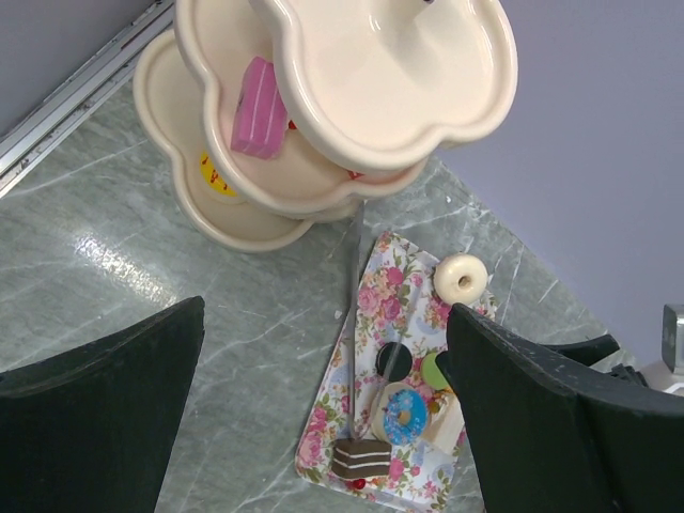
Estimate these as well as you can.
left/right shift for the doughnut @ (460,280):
16.1 centimetres right.
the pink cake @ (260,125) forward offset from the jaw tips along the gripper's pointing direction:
18.6 centimetres.
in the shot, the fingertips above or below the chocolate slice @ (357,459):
Above.
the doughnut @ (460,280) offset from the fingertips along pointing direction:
25.1 centimetres.
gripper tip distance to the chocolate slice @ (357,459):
35.6 centimetres.
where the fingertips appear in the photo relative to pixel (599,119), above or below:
Below.
